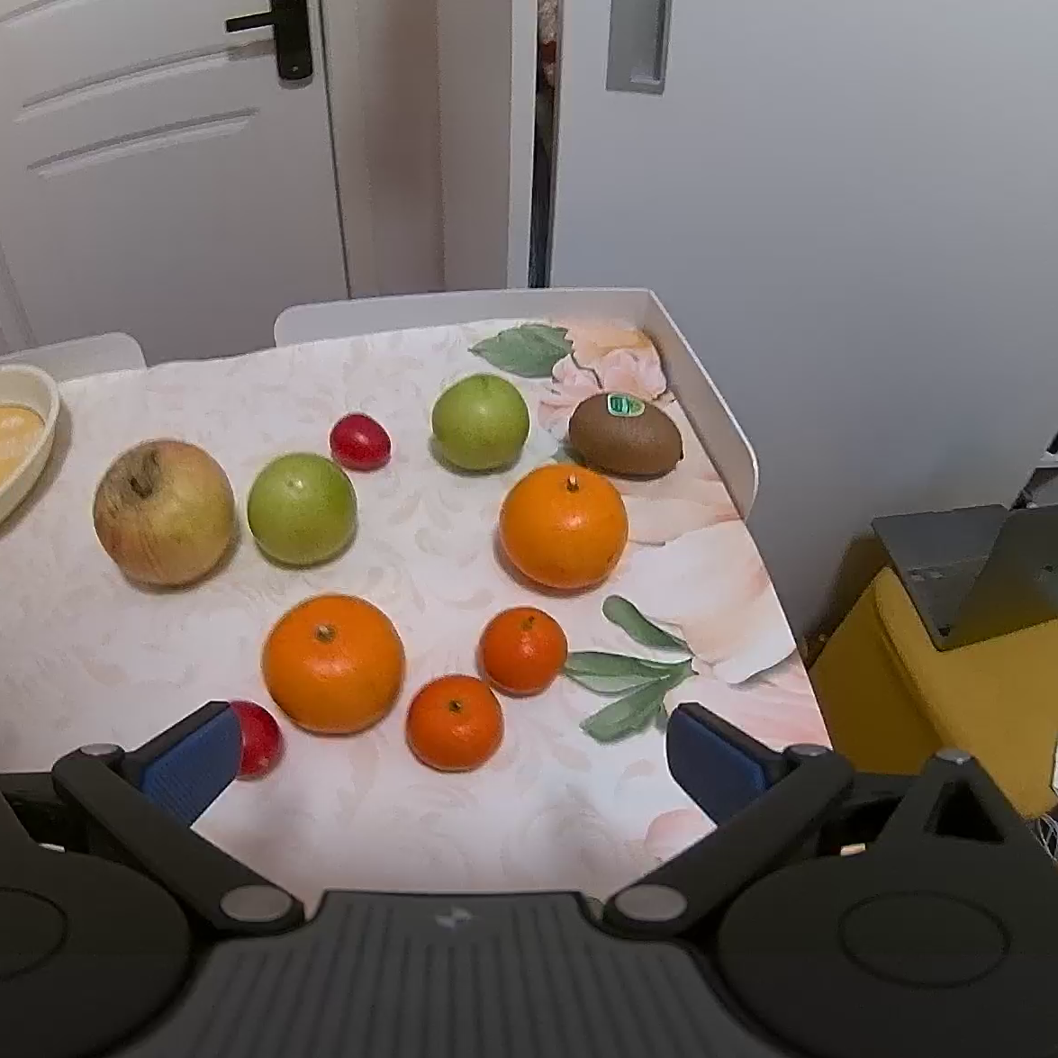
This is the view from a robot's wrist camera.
Q: A vertical partition drawn in the image halfway between the red fruit at (359,441) and the kiwi splits the picture in two. Which part holds the red fruit at (359,441): left or right?
(1) left
(2) right
A: 1
Q: Which way would a fan aimed from the red fruit at (359,441) at the kiwi push the air, left or right as seen by the camera?
(1) right
(2) left
A: 1
